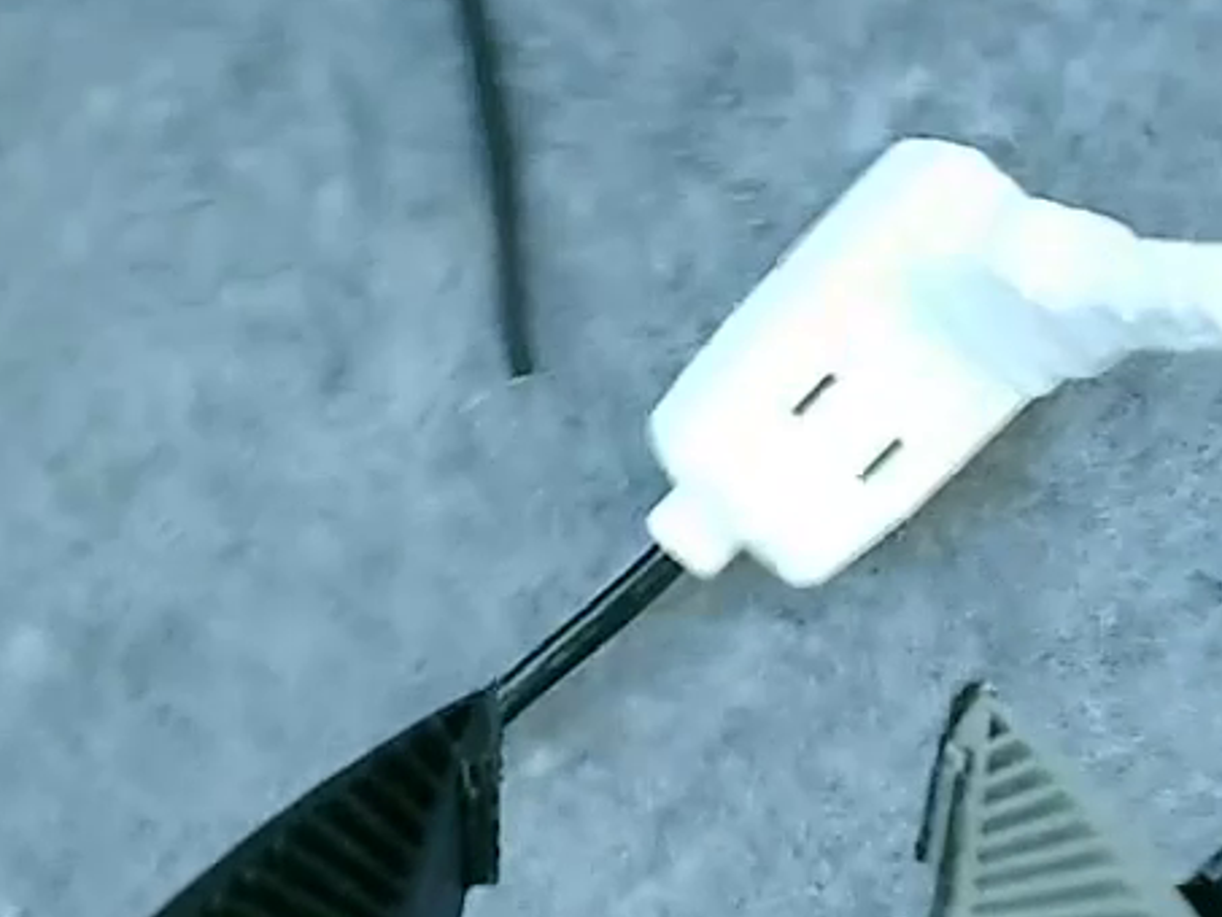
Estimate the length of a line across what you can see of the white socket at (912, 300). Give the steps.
Real span ≈ 3.3 cm
Endpoints: (853, 187), (986, 440)
Span in pixels = sqrt((986 - 853)^2 + (440 - 187)^2) = 286 px
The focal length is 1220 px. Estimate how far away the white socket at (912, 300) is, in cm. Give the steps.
Depth = focal length * real span / span in pixels = 1220 * 3.3 / 286 = 14.1 cm
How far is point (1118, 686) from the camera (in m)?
0.180
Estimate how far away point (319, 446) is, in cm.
16.2
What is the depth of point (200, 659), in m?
0.176
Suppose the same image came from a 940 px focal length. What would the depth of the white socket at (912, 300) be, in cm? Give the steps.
Depth = focal length * real span / span in pixels = 940 * 3.3 / 286 = 10.8 cm
